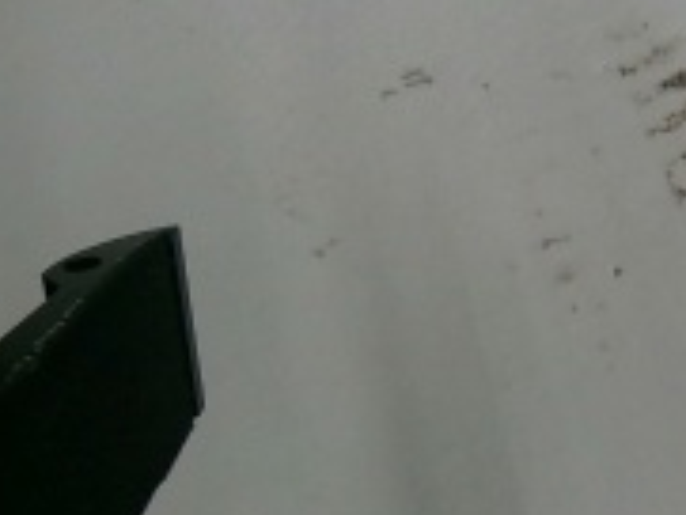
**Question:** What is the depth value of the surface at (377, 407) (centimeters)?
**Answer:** 22.2

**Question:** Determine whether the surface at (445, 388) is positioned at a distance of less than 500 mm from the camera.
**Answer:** yes

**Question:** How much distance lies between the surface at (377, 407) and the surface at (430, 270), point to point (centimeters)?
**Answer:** 4.0

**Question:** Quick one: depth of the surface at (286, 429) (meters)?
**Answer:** 0.224

